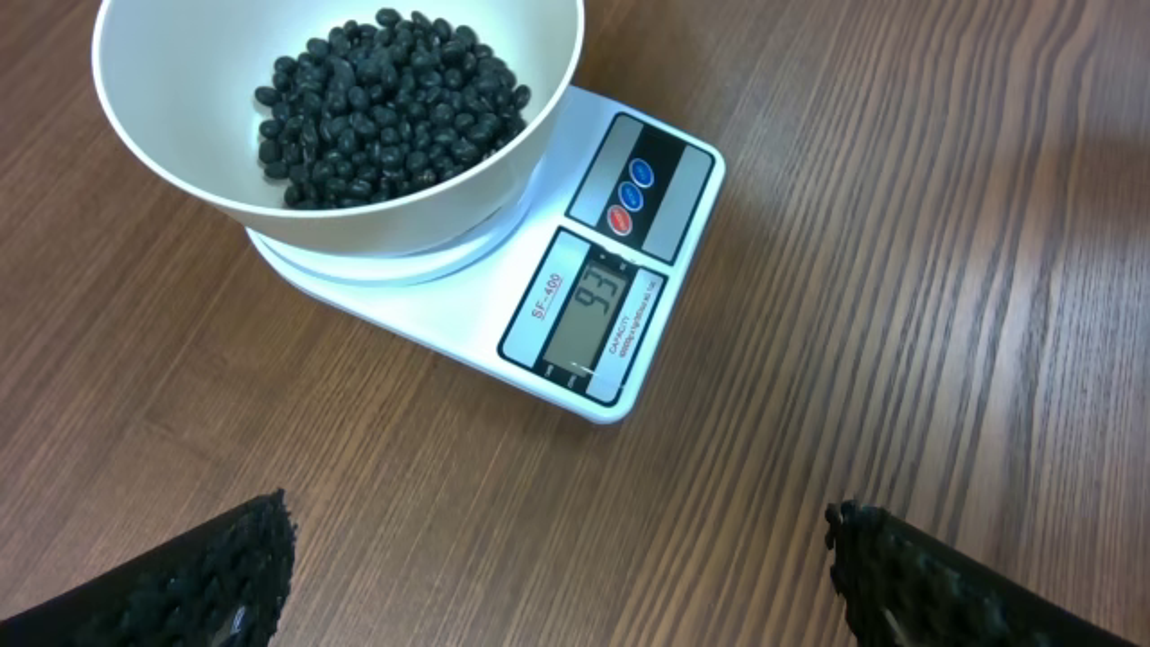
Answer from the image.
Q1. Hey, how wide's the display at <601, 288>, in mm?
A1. Approx. 20 millimeters

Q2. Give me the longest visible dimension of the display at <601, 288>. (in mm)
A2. Approx. 50 millimeters

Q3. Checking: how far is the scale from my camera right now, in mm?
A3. Approx. 257 millimeters

